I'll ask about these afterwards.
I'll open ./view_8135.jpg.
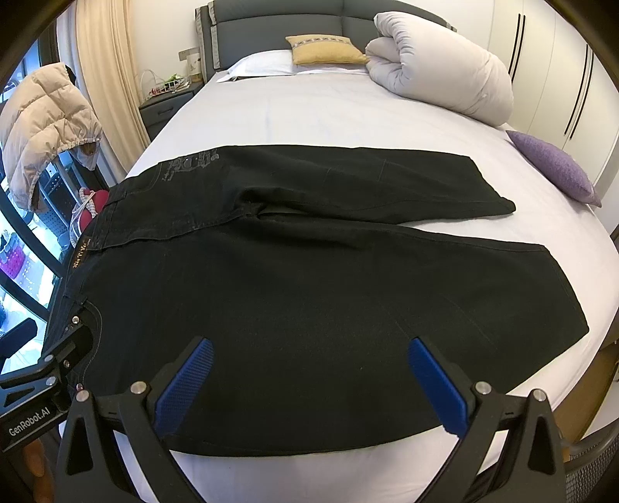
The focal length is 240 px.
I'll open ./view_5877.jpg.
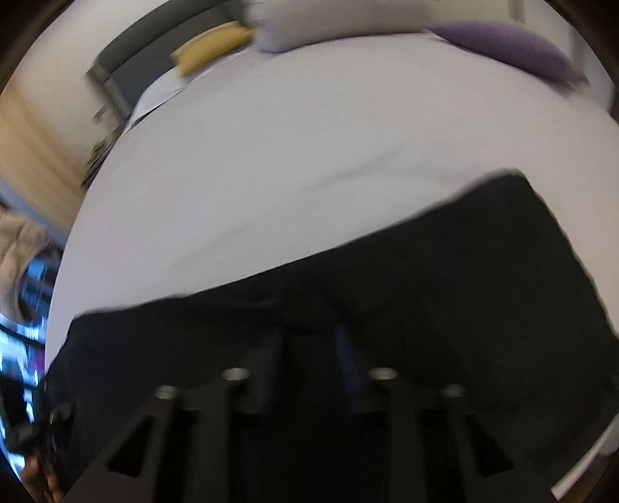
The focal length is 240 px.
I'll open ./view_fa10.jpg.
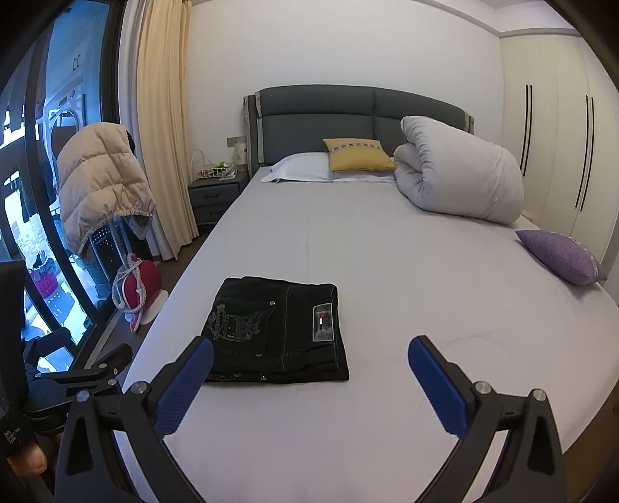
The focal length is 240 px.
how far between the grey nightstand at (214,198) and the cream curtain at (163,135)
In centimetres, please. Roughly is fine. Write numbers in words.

Sixty-two centimetres.

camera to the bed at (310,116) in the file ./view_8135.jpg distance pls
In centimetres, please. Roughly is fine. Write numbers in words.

Fifty centimetres.

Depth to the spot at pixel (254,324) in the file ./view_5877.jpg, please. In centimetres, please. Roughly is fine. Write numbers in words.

Fifteen centimetres.

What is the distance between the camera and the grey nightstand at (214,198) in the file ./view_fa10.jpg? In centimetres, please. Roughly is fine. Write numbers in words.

One hundred sixty centimetres.

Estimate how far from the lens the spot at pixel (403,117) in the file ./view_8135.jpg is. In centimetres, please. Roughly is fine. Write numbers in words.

Fifty-three centimetres.

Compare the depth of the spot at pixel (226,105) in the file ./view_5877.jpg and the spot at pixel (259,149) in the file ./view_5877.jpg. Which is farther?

The spot at pixel (226,105) in the file ./view_5877.jpg.

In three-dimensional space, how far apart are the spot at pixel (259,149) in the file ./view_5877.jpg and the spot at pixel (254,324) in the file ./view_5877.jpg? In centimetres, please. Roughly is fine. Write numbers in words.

Twenty centimetres.

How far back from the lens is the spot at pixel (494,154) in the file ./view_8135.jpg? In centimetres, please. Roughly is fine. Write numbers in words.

Forty-five centimetres.

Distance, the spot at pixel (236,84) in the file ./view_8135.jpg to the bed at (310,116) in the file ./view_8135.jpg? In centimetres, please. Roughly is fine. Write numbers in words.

Sixty-three centimetres.

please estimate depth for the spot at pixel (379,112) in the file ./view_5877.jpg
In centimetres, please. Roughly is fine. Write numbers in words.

Twenty-two centimetres.

